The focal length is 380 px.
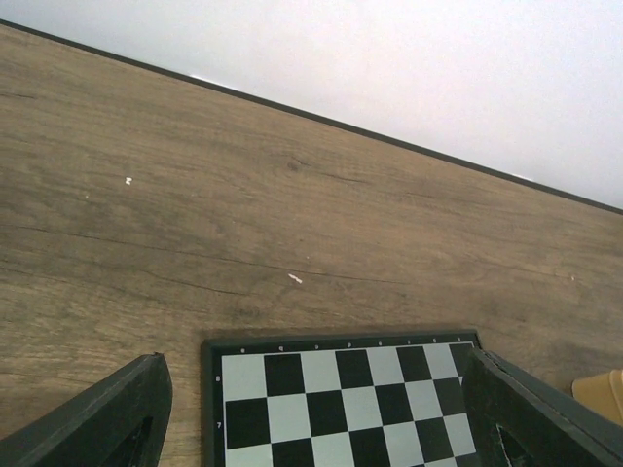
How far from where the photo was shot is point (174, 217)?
35.6 cm

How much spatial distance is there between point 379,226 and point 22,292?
34.2cm

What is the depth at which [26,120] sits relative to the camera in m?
0.350

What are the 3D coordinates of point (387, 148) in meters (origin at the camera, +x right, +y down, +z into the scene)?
(0.102, -0.124, 0.536)

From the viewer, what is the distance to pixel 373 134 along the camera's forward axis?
1.849ft

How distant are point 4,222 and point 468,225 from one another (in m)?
0.503

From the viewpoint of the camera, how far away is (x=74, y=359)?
26.8cm

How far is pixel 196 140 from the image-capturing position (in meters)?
0.413

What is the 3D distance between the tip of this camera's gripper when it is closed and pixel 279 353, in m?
0.224

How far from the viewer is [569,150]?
0.618 m

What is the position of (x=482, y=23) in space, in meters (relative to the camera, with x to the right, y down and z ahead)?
(0.194, -0.248, 0.439)

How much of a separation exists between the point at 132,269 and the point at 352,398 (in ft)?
0.691

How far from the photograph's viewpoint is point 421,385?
34.2 cm

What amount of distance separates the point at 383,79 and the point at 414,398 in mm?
385

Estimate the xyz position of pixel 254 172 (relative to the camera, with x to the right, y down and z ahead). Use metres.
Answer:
(-0.067, -0.071, 0.421)

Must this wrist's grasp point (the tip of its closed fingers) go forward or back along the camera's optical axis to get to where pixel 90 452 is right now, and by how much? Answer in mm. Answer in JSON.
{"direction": "back", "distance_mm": 32}

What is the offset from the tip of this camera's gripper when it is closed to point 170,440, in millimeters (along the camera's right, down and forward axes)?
(-102, 108, 169)

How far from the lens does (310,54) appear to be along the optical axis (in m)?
0.465

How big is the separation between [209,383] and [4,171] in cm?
24.9

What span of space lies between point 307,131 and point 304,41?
10.5 cm

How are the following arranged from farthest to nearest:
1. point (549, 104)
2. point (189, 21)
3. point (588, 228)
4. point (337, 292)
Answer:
1. point (588, 228)
2. point (549, 104)
3. point (189, 21)
4. point (337, 292)

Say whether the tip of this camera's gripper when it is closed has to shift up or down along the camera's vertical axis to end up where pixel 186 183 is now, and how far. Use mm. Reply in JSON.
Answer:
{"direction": "up", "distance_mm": 88}

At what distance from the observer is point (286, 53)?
463 millimetres

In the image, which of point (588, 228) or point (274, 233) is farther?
point (588, 228)

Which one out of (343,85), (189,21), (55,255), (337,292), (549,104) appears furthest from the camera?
(549,104)

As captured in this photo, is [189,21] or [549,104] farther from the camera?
[549,104]

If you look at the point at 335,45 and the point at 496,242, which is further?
the point at 496,242
